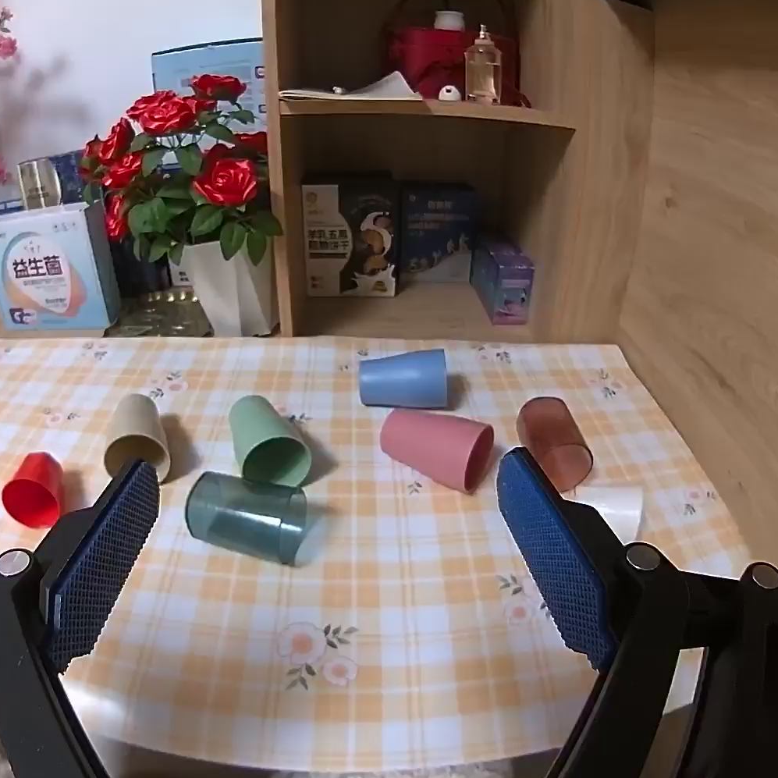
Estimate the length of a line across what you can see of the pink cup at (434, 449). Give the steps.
Physical size ≈ 6.4 cm
Edge pixels: (426, 476), (445, 415)
Size in the image = sqrt((445 - 426)^2 + (476 - 415)^2) = 64 px
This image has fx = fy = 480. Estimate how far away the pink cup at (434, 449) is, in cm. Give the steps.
Distance = focal length * physical size / size in the image = 480 * 6.4 / 64 = 48.0 cm
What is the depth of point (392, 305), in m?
0.901
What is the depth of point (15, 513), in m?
0.406
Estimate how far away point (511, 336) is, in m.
0.793
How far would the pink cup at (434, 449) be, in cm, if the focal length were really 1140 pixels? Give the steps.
Distance = focal length * physical size / size in the image = 1140 * 6.4 / 64 = 114.0 cm
